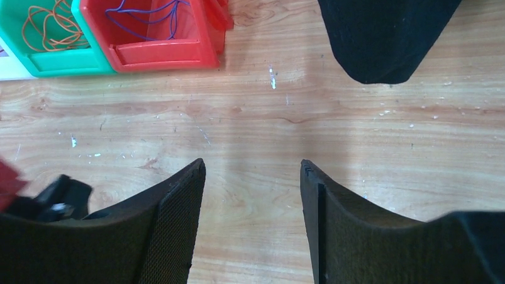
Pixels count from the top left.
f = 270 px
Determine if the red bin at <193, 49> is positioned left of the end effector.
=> Yes.
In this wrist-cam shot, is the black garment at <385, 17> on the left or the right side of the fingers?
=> Right.
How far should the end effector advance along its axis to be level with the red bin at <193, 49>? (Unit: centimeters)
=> Approx. 13.6 cm.
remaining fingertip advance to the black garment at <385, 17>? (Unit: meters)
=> Approx. 0.005 m.
